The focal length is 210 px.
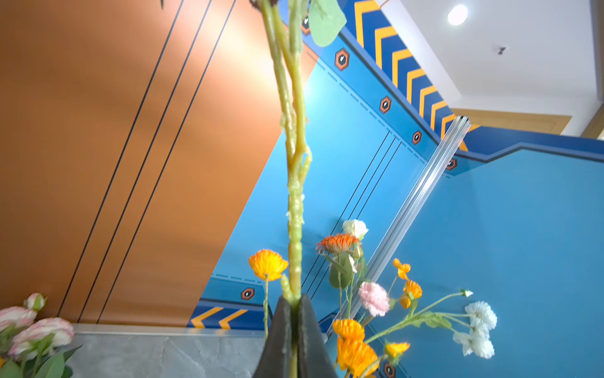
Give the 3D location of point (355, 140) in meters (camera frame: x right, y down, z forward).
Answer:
(0.183, -0.124, 0.634)

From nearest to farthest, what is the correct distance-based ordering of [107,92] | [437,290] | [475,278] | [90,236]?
1. [107,92]
2. [90,236]
3. [475,278]
4. [437,290]

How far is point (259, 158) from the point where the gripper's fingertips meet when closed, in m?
0.460

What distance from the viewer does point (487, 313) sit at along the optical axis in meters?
0.547

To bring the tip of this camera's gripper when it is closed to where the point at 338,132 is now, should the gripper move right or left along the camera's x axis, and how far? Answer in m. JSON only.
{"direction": "right", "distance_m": 0.125}

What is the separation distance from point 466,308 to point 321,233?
44.7 centimetres

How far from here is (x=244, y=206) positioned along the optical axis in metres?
0.559

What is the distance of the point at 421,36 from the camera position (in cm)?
196.6

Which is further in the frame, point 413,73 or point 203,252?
point 413,73

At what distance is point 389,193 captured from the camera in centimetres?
77.4

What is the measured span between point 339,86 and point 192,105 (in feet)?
1.171

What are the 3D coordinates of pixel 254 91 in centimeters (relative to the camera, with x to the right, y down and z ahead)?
(-8.9, -19.5, 47.2)

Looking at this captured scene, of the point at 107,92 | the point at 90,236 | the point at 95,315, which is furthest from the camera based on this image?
the point at 95,315

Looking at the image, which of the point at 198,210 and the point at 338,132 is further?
the point at 338,132

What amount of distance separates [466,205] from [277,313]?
83.3cm

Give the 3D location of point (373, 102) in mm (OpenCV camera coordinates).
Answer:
(229, -224, 610)

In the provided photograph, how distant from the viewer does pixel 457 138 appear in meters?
0.760

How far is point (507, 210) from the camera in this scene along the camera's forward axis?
1.990ft

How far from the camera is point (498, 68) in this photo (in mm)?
1818

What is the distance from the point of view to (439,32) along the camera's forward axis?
1.829 meters

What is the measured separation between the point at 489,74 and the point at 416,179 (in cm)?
196.6

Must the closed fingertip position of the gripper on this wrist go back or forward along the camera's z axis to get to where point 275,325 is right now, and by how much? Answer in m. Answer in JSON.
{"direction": "back", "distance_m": 0.020}

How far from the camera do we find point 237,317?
2.212 ft

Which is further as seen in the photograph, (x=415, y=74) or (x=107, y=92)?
(x=415, y=74)

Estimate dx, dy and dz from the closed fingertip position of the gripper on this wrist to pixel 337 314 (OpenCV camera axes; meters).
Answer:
(0.181, 0.458, 0.796)

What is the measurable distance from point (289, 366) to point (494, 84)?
9.385 feet

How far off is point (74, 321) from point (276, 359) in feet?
2.295
